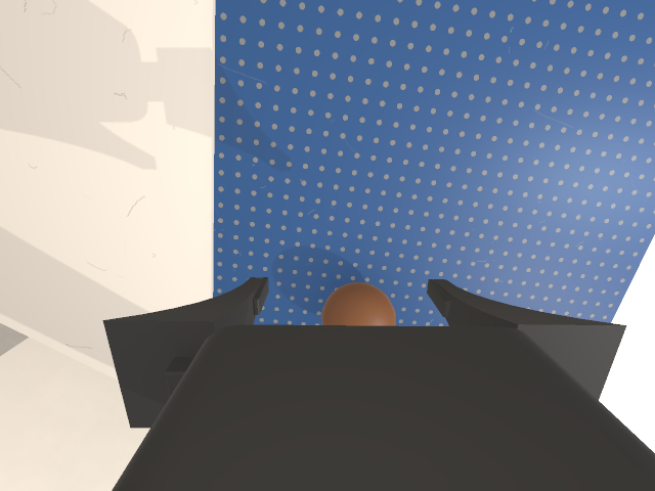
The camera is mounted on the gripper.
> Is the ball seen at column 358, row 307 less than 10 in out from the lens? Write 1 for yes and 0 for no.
1
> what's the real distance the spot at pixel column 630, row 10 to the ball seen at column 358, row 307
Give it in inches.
about 8.4 in
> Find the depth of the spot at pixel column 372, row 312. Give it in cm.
about 16.8 cm
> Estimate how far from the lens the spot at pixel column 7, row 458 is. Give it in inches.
about 16.1 in
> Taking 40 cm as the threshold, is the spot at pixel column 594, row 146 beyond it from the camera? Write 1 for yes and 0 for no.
0
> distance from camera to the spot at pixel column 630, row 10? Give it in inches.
about 6.3 in
